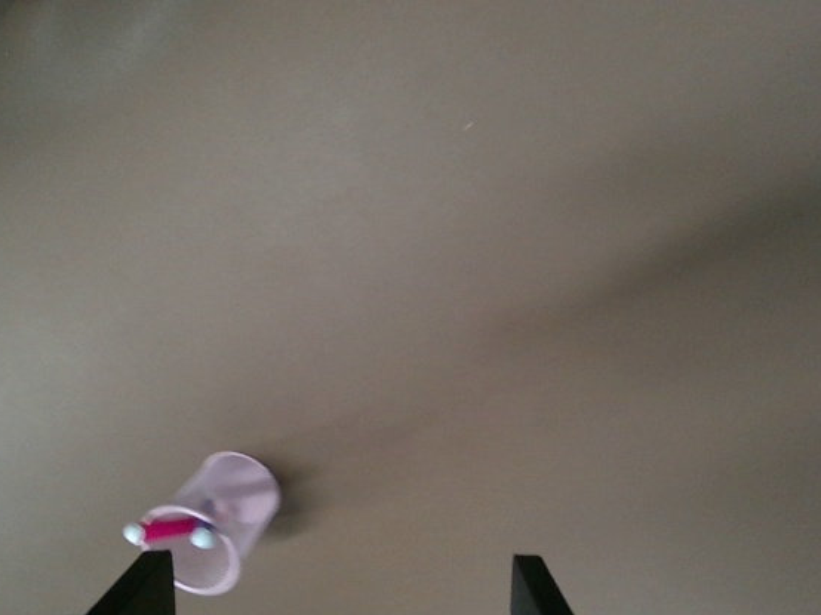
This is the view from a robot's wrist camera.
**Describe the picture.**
A pale pink cup holding a couple of pen-like items stands on a plain greyish-brown surface, with the dark tips of a gripper showing at the bottom edge.

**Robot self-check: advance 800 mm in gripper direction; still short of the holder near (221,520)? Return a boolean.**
False

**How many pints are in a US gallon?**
Eight pints

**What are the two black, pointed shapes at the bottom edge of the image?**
They look like the fingers of the gripper the camera is mounted on.

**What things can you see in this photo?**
A pale pink cup with pens or markers in it, a plain surface, and two dark gripper fingers.

